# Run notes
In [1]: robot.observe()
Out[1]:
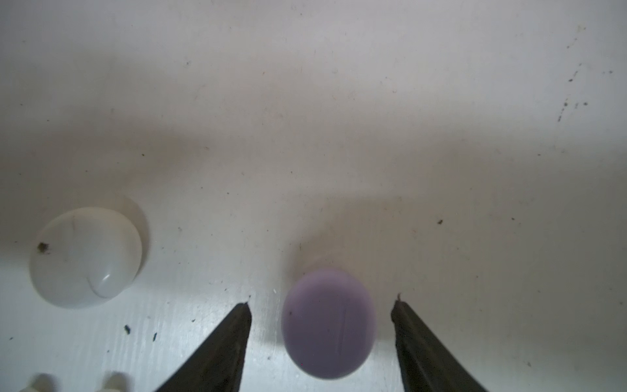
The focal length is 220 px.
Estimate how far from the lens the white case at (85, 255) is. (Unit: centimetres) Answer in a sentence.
The image puts the white case at (85, 255) at a depth of 10.9 centimeters.
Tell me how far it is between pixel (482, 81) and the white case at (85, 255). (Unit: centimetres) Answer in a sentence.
The real-world distance between pixel (482, 81) and the white case at (85, 255) is approximately 24.2 centimeters.
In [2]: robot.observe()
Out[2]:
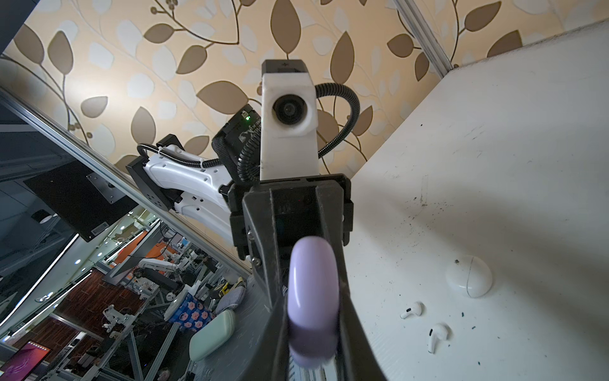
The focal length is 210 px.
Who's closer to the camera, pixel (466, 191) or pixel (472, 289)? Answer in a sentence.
Of pixel (466, 191) and pixel (472, 289), the one in front from the camera's view is pixel (472, 289).
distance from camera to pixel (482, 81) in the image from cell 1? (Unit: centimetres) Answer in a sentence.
From the lens, pixel (482, 81) in the image from cell 1 is about 14.2 centimeters away.
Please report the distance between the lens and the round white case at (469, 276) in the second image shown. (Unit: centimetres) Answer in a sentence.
The z-distance from the camera to the round white case at (469, 276) in the second image shown is 25.9 centimeters.
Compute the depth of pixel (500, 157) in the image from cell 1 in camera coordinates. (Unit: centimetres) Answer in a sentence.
The camera's distance to pixel (500, 157) in the image from cell 1 comes out to 13.6 centimeters.
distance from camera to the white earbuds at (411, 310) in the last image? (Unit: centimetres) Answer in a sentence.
The depth of the white earbuds at (411, 310) in the last image is 30.0 centimeters.
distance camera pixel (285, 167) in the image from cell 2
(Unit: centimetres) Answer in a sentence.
Pixel (285, 167) in the image from cell 2 sits 17.6 centimeters from the camera.
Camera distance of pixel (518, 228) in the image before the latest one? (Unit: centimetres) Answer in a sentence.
Along the camera's viewing axis, pixel (518, 228) in the image before the latest one is 13.2 centimeters out.
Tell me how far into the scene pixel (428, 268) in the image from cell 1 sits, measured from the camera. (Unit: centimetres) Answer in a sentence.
The camera is separated from pixel (428, 268) in the image from cell 1 by 12.9 centimeters.
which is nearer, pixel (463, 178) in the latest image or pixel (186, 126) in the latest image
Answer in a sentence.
Weighing pixel (463, 178) in the latest image against pixel (186, 126) in the latest image for camera distance, the nearer is pixel (463, 178) in the latest image.
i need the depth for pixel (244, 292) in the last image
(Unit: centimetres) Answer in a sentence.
Measured from the camera, pixel (244, 292) in the last image is 73.0 centimeters away.
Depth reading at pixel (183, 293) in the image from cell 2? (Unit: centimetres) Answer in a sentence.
Seen from the camera, pixel (183, 293) in the image from cell 2 lies at a depth of 76.3 centimeters.
